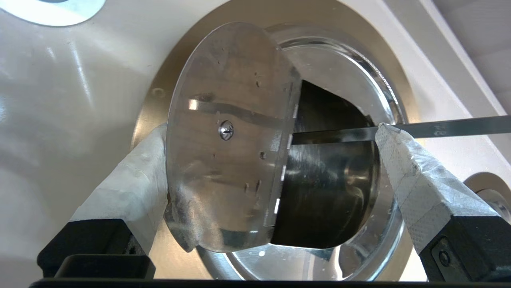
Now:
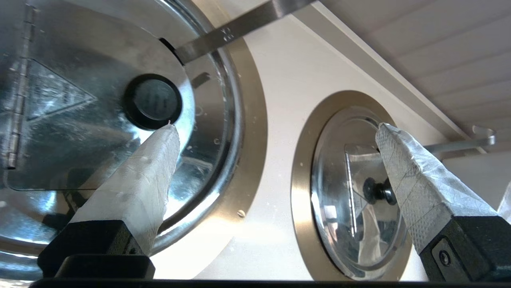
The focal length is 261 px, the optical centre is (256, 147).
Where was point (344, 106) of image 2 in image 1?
[483, 181]
